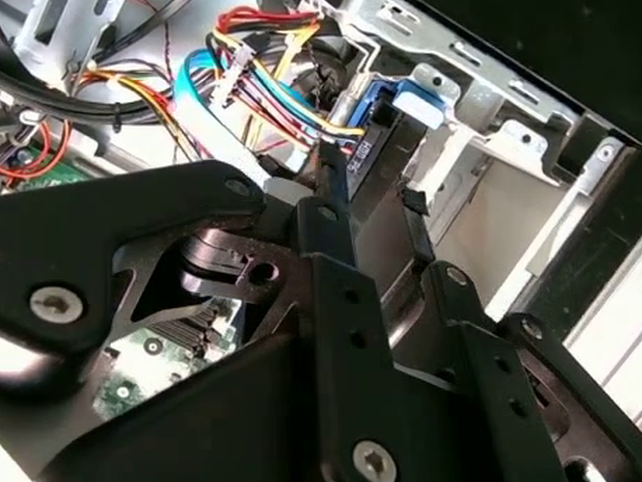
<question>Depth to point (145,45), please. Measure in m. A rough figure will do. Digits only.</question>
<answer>0.32</answer>
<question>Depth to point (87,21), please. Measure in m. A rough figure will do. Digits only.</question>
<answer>0.27</answer>
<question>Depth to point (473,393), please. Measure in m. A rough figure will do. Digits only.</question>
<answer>0.09</answer>
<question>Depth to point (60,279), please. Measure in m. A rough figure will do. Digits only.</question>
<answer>0.07</answer>
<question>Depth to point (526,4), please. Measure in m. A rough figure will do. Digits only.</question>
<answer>0.16</answer>
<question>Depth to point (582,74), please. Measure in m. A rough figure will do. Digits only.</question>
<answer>0.16</answer>
